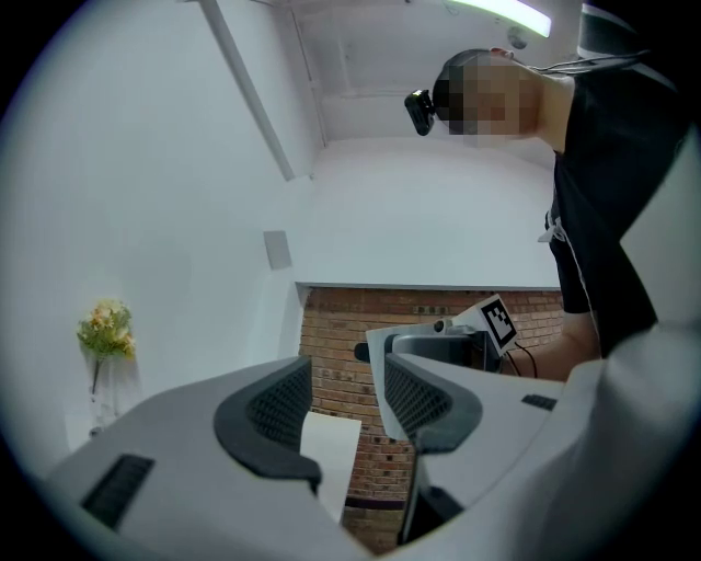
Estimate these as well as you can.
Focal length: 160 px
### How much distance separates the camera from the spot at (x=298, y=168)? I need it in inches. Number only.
42.2

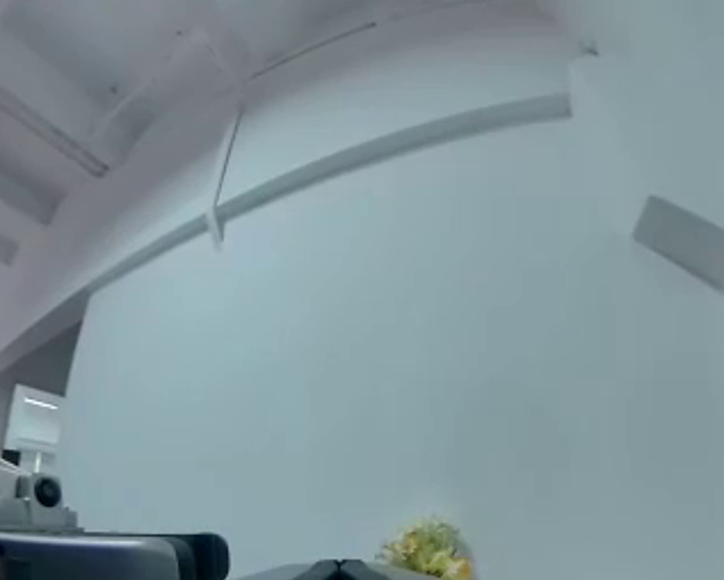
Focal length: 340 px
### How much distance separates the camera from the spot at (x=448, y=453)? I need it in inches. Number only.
23.8

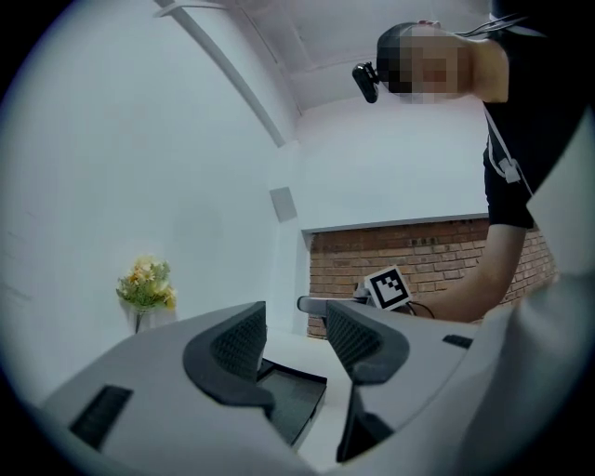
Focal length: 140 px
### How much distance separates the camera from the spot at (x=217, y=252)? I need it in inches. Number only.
20.4

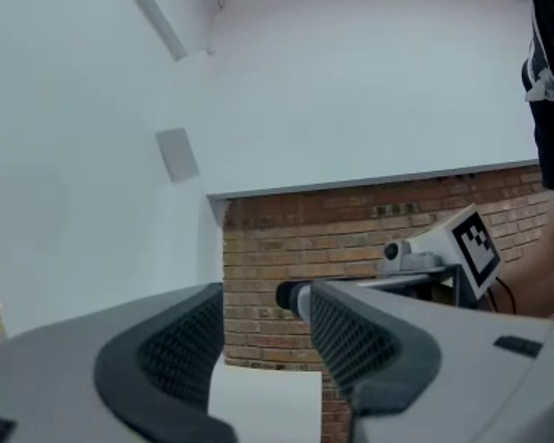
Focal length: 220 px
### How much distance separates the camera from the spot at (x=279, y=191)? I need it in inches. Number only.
35.2

